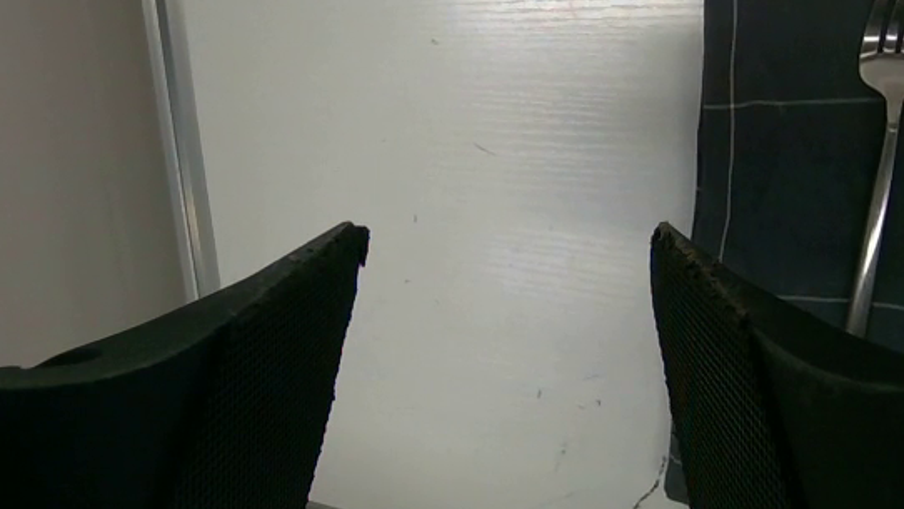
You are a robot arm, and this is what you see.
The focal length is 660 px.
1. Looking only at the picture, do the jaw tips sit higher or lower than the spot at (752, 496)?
Higher.
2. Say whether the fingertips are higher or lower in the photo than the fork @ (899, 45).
Lower.
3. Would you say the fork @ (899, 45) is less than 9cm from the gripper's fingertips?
No.
